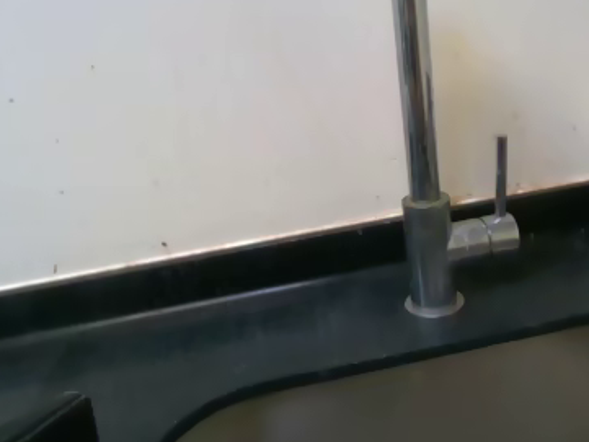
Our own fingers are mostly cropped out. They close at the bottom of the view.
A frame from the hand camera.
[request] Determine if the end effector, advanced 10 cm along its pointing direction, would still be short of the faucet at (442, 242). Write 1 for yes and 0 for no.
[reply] 1
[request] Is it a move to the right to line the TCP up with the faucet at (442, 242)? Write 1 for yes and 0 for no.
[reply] 1
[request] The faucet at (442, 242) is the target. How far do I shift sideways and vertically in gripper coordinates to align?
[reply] right by 6.4 cm, down by 12.2 cm
